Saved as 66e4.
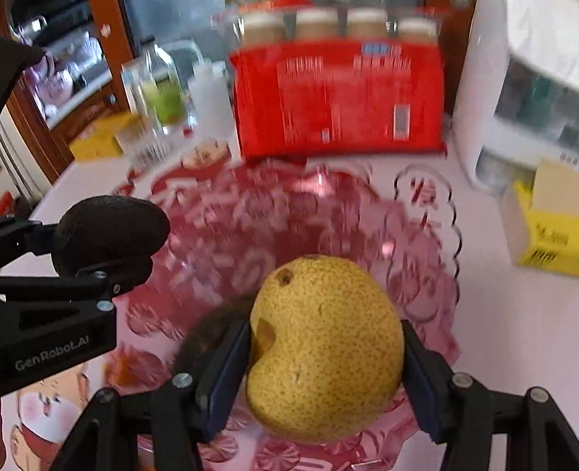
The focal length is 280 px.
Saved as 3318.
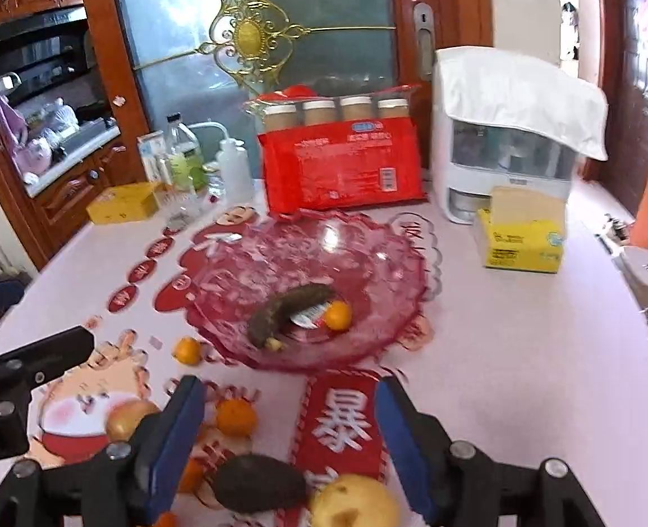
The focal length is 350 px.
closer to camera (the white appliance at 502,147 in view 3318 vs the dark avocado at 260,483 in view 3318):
the dark avocado
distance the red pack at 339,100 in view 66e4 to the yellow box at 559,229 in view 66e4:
30.0 cm
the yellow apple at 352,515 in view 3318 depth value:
20.0 cm
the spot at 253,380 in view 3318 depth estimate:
36.0 cm
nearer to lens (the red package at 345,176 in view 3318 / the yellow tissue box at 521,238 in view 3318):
the yellow tissue box
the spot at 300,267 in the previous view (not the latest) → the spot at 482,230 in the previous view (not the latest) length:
27.8 cm
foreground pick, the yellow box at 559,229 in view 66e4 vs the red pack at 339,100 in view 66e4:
the yellow box
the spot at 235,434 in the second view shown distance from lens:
29.2 cm
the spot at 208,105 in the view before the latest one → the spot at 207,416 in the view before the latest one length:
45.3 cm
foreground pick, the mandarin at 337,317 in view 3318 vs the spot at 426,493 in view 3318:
the spot at 426,493 in view 3318
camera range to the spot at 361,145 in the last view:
55.9 cm
